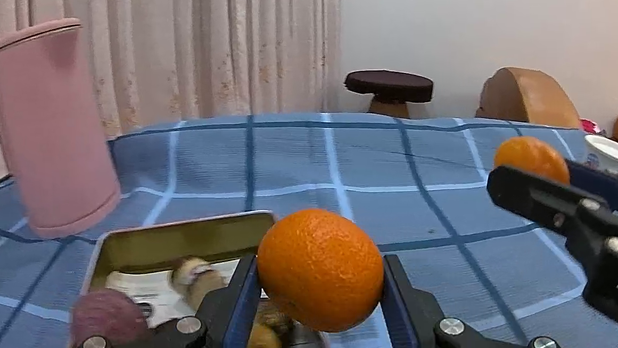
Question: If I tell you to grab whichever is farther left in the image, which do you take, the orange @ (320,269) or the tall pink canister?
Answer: the tall pink canister

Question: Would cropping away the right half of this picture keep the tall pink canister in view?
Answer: yes

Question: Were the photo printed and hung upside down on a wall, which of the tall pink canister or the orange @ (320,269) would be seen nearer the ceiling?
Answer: the orange

